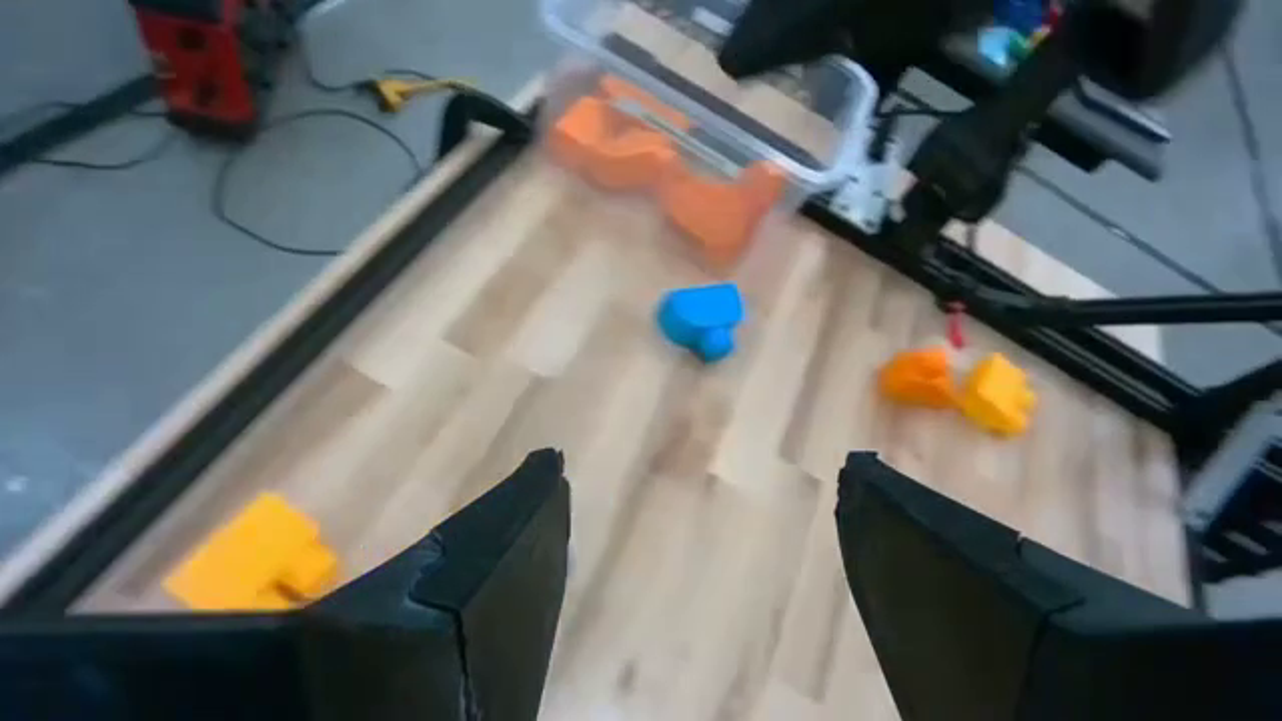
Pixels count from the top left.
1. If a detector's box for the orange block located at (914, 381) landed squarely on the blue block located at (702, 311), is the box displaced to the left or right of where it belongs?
left
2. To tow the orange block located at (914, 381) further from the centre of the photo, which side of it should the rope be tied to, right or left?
right
